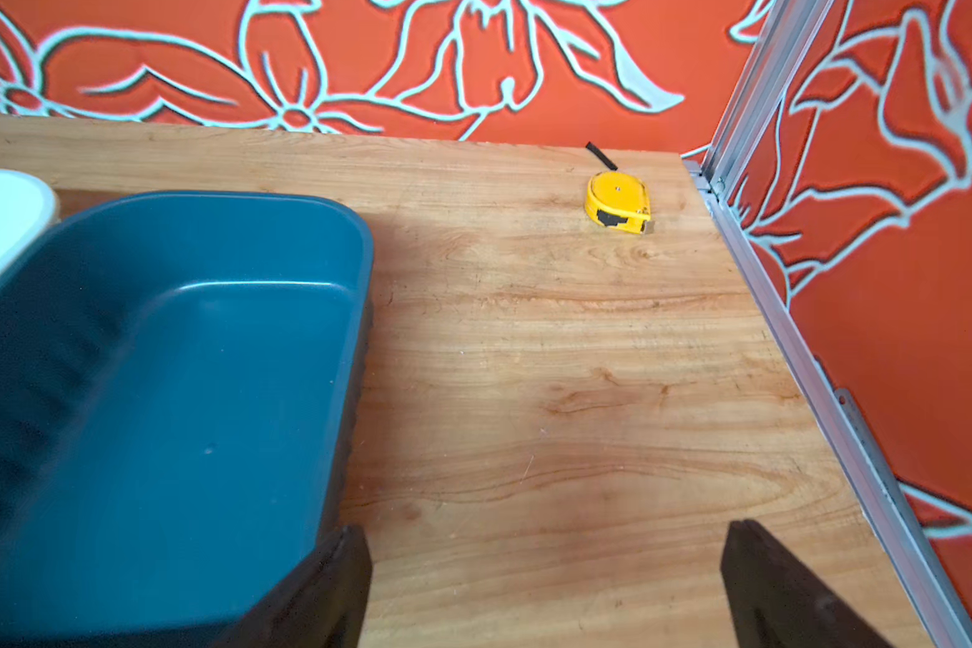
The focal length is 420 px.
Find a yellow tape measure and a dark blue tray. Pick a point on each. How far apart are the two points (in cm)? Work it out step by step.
Yellow tape measure: at (618, 199), depth ≈ 37.8 cm
Dark blue tray: at (161, 348), depth ≈ 25.0 cm
Offset in the image plane ≈ 31.6 cm
Depth offset = 37.8 − 25.0 = 12.8 cm
Total distance = √(offset in the image plane² + depth offset²) = √(31.6² + 12.8²) = 34.1 cm
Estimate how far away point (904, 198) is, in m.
0.302
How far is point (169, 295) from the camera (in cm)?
27.0
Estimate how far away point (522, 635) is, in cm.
19.4
